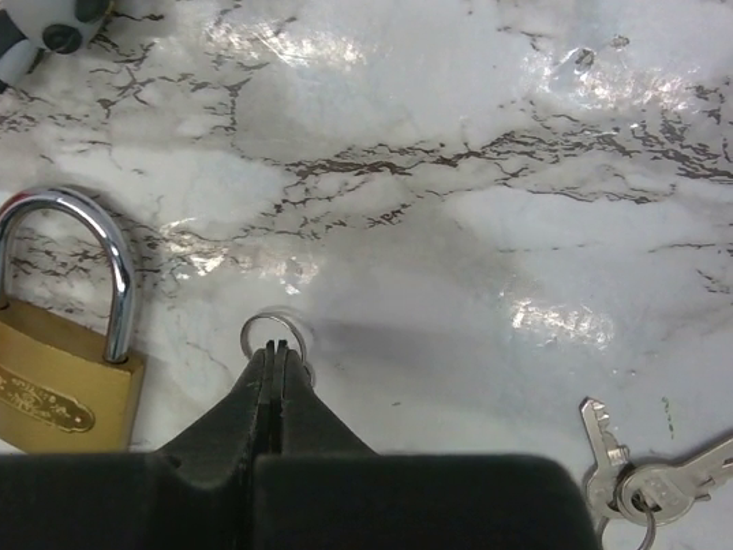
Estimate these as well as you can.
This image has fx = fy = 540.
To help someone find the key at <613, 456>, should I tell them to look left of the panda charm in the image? No.
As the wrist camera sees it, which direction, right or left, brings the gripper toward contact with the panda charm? Left.
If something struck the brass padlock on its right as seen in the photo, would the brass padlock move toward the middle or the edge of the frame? The edge.
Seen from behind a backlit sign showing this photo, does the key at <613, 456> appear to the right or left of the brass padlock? Left.
